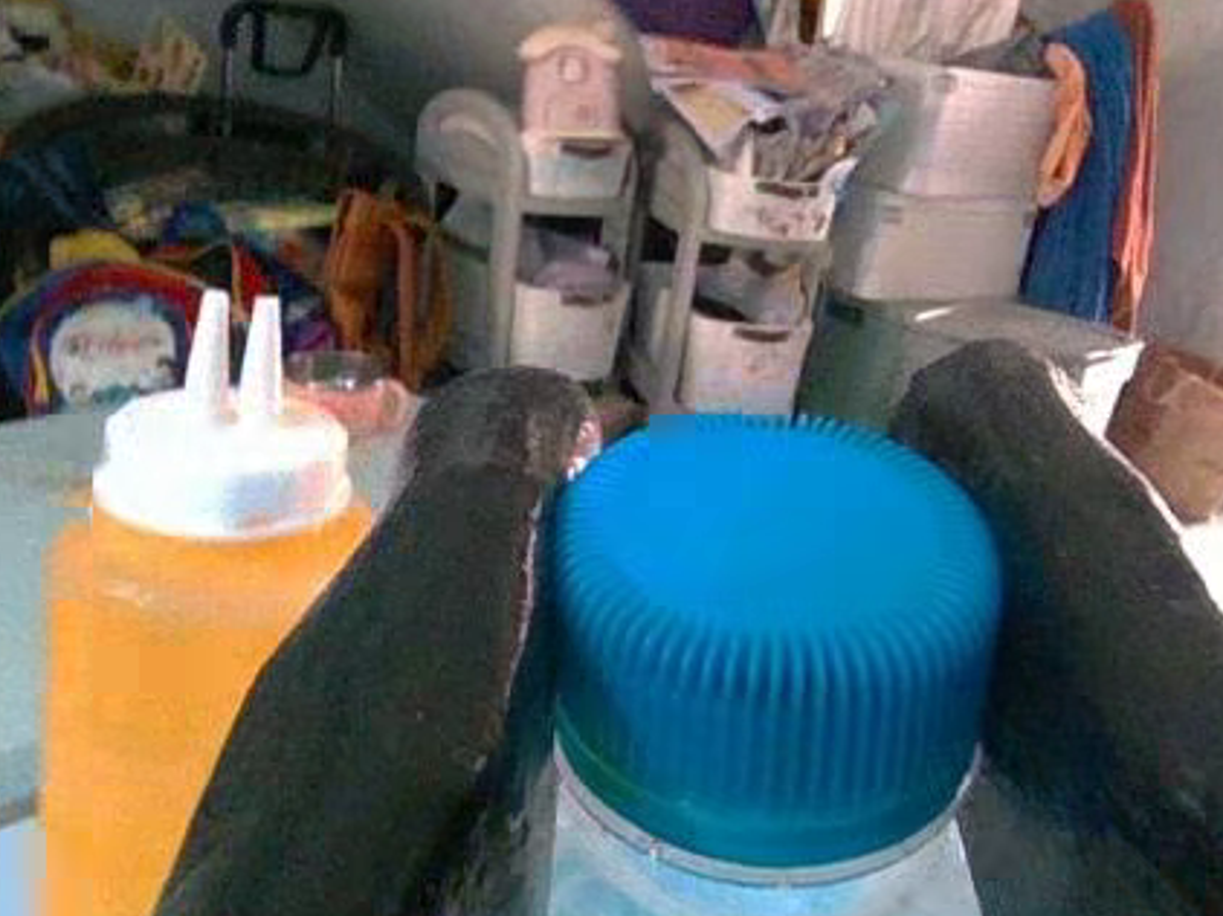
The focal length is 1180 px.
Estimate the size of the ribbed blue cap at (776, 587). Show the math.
Actual size: about 2.9 cm
Opposite edges: (776, 421), (776, 865)
Size in pixels = 865 - 421 = 444 px
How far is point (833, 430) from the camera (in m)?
0.08
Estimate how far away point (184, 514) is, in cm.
18.3
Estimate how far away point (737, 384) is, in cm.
174.6
